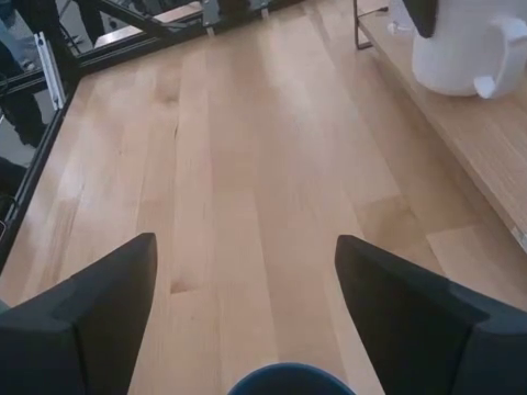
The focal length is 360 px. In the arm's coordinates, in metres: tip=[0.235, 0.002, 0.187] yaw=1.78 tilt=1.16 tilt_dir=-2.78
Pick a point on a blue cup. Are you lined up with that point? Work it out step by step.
Blue cup: pixel (281, 379)
Going straight down, the gripper lands at: (297, 360)
Gap right in the image ≈ -0.010 m
Gap up in the image ≈ -0.005 m
Image right, in the arm's axes = (cos(yaw), sin(yaw)) = (cos(1.78), sin(1.78)) = (-0.208, 0.978)
Image up, in the arm's axes = (-sin(yaw), cos(yaw)) = (-0.978, -0.208)
Move = gap right × image right + gap up × image up = -0.010 × (-0.208, 0.978) + (-0.005) × (-0.978, -0.208) = (0.007, -0.009) m
New position = tip + move = (0.235, 0.002) + (0.007, -0.009) = (0.242, -0.007) m
Length of the move = √(0.007² + (-0.009)²) = 0.011 m
Lined up (within 0.02 m)? 0.011 < 0.02, so yes
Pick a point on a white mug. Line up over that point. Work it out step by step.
White mug: pixel (470, 60)
Going straight down, the gripper lands at: (297, 360)
Gap right in the image ≈ 0.176 m
Gap up in the image ≈ 0.218 m
Image right, in the arm's axes = (cos(yaw), sin(yaw)) = (cos(1.78), sin(1.78)) = (-0.208, 0.978)
Image up, in the arm's axes = (-sin(yaw), cos(yaw)) = (-0.978, -0.208)
Move = gap right × image right + gap up × image up = 0.176 × (-0.208, 0.978) + 0.218 × (-0.978, -0.208) = (-0.250, 0.127) m
New position = tip + move = (0.235, 0.002) + (-0.250, 0.127) = (-0.015, 0.129) m
Length of the move = √((-0.250)² + 0.127²) = 0.280 m
Lined up to begin with (within 0.02 m)? 0.280 ≥ 0.02, so no
